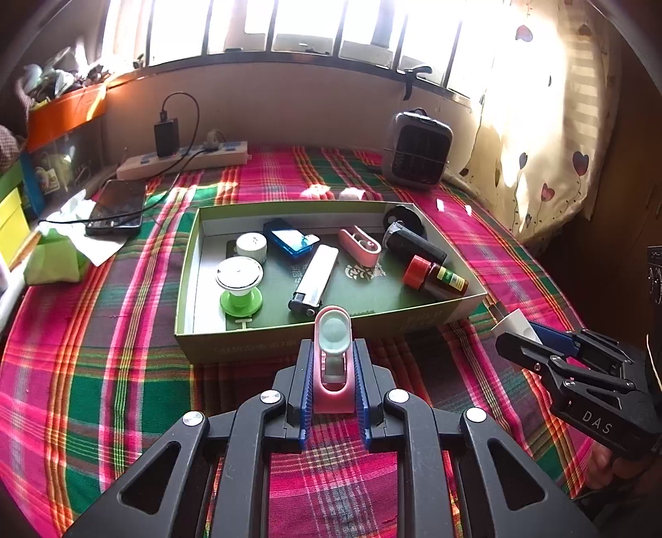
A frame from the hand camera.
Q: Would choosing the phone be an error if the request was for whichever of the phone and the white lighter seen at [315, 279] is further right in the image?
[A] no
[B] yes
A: [B]
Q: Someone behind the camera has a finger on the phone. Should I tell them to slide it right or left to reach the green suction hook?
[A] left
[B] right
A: [B]
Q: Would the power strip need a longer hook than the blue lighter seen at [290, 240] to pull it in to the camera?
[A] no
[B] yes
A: [B]
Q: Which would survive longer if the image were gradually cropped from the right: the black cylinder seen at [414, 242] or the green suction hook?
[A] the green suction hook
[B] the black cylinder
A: [A]
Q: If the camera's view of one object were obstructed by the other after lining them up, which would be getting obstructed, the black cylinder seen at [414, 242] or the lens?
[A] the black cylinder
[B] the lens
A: [A]
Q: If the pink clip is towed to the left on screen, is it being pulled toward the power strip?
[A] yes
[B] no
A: [A]
